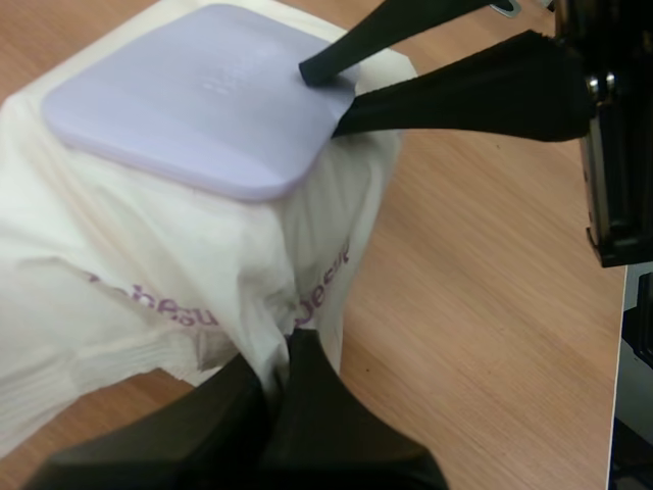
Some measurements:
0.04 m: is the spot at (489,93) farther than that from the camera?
yep
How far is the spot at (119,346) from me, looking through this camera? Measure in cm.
Close to 12.2 cm.
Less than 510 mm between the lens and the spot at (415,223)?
yep
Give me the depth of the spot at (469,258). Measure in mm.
230 mm from the camera.
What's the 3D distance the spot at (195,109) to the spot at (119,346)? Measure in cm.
Straight line: 7.6 cm.
